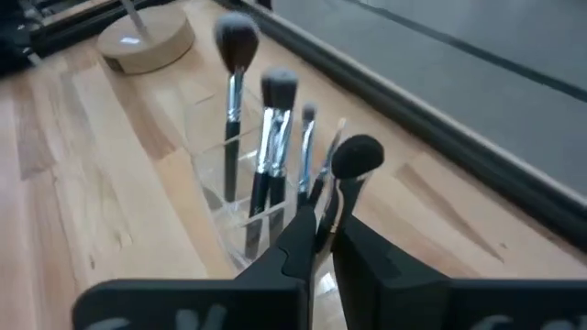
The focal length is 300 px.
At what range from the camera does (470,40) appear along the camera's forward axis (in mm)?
1748

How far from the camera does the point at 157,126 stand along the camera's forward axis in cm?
35.7

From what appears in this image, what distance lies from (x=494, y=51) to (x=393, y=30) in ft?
1.976

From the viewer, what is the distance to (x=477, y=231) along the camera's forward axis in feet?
0.750

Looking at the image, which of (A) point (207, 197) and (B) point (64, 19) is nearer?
(A) point (207, 197)

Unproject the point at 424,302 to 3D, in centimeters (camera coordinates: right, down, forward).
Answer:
(1.9, 2.0, 4.3)

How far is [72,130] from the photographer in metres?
0.375

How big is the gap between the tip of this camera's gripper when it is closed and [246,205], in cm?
17.3

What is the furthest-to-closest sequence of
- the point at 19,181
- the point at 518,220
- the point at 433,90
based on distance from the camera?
the point at 433,90
the point at 19,181
the point at 518,220

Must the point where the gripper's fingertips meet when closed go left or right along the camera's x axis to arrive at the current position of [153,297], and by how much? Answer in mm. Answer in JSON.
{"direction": "left", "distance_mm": 27}

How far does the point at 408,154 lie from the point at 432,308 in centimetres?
25.8

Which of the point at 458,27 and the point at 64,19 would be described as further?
the point at 458,27

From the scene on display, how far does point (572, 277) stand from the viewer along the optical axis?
0.201 m

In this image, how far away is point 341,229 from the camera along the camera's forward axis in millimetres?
88

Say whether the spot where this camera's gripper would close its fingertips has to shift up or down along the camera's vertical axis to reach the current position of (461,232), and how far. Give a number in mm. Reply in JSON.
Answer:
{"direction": "down", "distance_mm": 32}

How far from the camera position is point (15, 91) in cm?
45.3

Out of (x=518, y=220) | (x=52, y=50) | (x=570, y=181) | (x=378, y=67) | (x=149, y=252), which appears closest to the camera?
(x=518, y=220)

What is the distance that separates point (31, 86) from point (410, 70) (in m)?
1.662

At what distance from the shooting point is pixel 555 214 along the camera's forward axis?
21.6 centimetres

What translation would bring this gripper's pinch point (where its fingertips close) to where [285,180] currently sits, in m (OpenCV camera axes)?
(-0.017, -0.009, 0.104)

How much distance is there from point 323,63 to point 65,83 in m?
0.389

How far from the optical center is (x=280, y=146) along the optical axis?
20.0 cm

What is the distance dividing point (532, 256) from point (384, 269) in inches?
8.59

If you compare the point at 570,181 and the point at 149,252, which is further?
the point at 570,181

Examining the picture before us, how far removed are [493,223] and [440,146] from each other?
0.079 meters

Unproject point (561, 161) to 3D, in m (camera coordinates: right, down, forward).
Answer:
(1.081, -0.021, 1.193)

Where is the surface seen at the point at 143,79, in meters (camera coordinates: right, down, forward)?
(-0.214, -0.125, 0.422)
